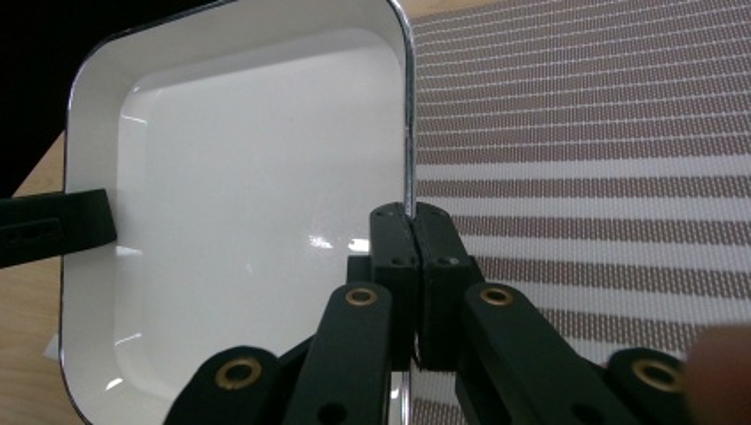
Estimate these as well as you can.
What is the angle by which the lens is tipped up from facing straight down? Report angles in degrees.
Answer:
38°
